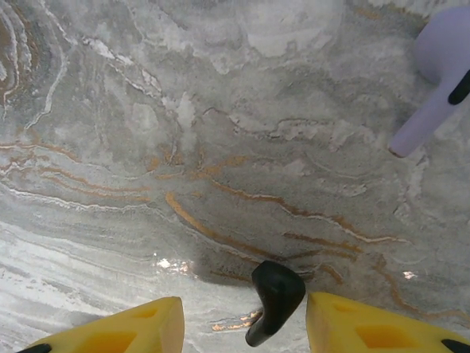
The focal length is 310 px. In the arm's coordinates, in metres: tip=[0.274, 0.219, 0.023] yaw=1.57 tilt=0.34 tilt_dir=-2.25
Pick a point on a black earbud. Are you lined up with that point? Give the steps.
Black earbud: pixel (276, 299)
Where the gripper would land: (252, 292)
Error right in the picture ≈ 0.010 m
Error up in the picture ≈ 0.003 m
Picture right, in the arm's axes = (cos(yaw), sin(yaw)) = (cos(1.57), sin(1.57)) = (0.001, 1.000)
Picture up, in the arm's axes = (-sin(yaw), cos(yaw)) = (-1.000, 0.001)
Move = error right × picture right + error up × picture up = 0.010 × (0.001, 1.000) + 0.003 × (-1.000, 0.001) = (-0.003, 0.010) m
New position = tip + move = (0.274, 0.219) + (-0.003, 0.010) = (0.271, 0.229) m
Distance to move = √((-0.003)² + 0.010²) = 0.010 m
Lined up (within 0.02 m)? 0.010 < 0.02, so yes
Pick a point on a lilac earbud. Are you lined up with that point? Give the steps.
Lilac earbud: pixel (451, 68)
Where the gripper would land: (252, 292)
Error right in the picture ≈ 0.047 m
Error up in the picture ≈ 0.065 m
Picture right, in the arm's axes = (cos(yaw), sin(yaw)) = (cos(1.57), sin(1.57)) = (0.001, 1.000)
Picture up, in the arm's axes = (-sin(yaw), cos(yaw)) = (-1.000, 0.001)
Move = error right × picture right + error up × picture up = 0.047 × (0.001, 1.000) + 0.065 × (-1.000, 0.001) = (-0.065, 0.047) m
New position = tip + move = (0.274, 0.219) + (-0.065, 0.047) = (0.209, 0.266) m
Distance to move = √((-0.065)² + 0.047²) = 0.080 m
Lined up (within 0.02 m)? 0.080 ≥ 0.02, so no
